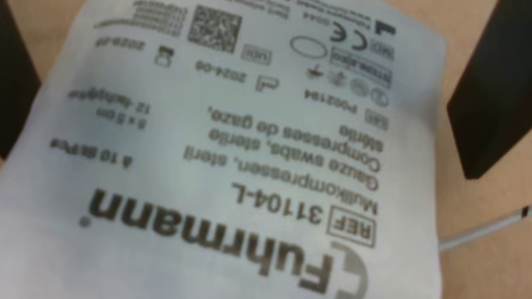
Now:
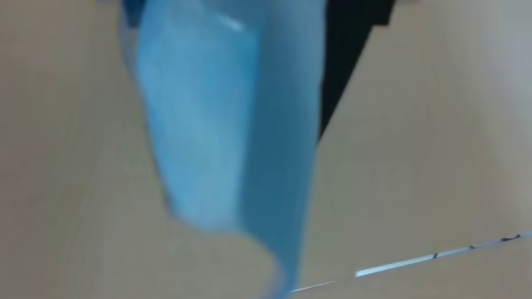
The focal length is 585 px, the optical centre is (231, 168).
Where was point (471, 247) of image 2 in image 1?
out of view
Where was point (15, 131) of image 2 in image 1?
out of view
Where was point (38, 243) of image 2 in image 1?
out of view
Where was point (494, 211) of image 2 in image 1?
out of view
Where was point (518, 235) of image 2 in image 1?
out of view
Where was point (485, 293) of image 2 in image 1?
out of view
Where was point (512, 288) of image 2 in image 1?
out of view
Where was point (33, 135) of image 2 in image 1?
out of view
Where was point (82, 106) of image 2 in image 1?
out of view
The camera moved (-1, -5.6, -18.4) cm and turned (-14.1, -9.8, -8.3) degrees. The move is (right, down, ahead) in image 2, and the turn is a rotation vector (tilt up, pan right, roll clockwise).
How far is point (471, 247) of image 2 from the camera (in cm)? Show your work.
In image 1: out of view, so can't triangulate
Estimated depth ≈ 31.0 cm
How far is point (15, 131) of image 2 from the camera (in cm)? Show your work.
In image 1: out of view, so can't triangulate
Estimated depth ≈ 29.7 cm
